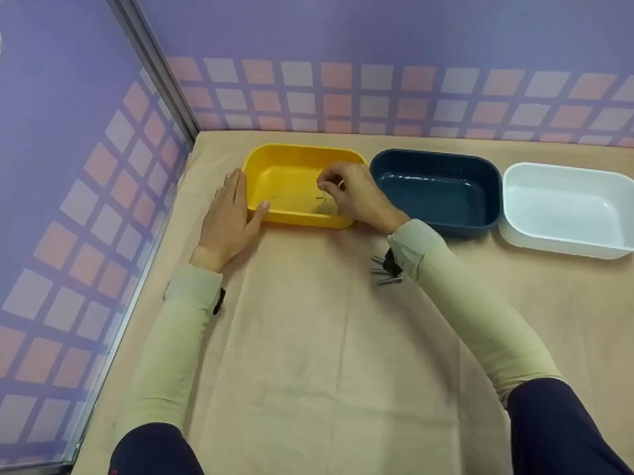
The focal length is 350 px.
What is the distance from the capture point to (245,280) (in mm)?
648

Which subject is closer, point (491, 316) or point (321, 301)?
point (491, 316)

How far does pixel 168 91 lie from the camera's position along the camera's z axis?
2.440 ft

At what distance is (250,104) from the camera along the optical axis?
77.6cm

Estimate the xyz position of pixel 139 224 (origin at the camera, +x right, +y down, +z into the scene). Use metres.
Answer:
(-0.355, -0.027, 0.713)

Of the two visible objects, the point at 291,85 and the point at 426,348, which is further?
the point at 291,85

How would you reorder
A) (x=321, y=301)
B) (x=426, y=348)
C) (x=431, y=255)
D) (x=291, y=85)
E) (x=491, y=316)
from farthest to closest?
(x=291, y=85) > (x=321, y=301) > (x=426, y=348) > (x=431, y=255) > (x=491, y=316)

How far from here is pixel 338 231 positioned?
2.229ft

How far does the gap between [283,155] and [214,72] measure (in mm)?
211

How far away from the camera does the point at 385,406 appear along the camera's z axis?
0.53m

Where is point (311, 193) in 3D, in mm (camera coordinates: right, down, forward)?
(-12, -91, 730)

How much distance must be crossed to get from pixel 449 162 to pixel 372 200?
0.30m

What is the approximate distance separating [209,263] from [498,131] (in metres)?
0.64

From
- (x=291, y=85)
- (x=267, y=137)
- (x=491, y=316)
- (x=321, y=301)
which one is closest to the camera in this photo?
(x=491, y=316)

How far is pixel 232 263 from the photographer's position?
670mm

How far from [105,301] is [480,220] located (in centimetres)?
71.1

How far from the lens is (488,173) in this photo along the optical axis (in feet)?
2.29

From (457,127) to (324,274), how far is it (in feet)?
1.42

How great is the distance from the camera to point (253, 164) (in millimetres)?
754

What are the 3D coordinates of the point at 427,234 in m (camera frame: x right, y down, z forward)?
(0.156, -0.005, 0.484)

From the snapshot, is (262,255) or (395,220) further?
(262,255)

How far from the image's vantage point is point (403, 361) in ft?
1.82

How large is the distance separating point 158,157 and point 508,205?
2.311 feet
